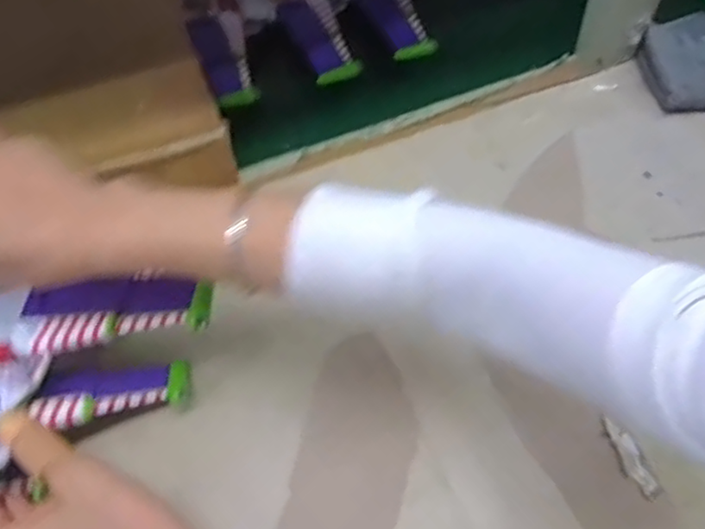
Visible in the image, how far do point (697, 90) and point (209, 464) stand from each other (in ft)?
1.667

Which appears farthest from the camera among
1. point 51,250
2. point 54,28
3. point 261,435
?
point 54,28

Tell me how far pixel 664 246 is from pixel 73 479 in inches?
17.08

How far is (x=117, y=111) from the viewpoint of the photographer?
51.5 cm

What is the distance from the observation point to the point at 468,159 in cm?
53.7

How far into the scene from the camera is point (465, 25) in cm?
73.6

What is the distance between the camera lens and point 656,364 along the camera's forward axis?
0.794ft

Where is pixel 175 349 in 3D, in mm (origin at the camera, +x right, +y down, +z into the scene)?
(-121, 59, 464)

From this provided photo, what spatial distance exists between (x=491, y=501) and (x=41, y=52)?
504mm

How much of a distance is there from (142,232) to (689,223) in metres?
0.411

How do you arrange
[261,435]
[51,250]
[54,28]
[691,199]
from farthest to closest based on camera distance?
[54,28]
[691,199]
[261,435]
[51,250]

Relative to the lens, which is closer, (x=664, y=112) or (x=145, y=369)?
(x=145, y=369)

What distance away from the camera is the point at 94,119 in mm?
510

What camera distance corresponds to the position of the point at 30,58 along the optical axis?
22.23 inches

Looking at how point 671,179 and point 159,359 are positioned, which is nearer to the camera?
point 159,359

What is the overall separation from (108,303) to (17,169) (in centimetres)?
9.2

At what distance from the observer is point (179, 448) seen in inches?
17.05

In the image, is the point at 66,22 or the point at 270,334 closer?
the point at 270,334

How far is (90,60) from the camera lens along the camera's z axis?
57.6 centimetres

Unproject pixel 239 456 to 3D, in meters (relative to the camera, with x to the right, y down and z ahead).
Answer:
(-0.073, 0.126, 0.435)

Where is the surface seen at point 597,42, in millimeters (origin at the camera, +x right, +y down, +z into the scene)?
(228, -206, 580)

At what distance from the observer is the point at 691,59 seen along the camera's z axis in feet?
1.870

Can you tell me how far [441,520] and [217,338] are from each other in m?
0.198
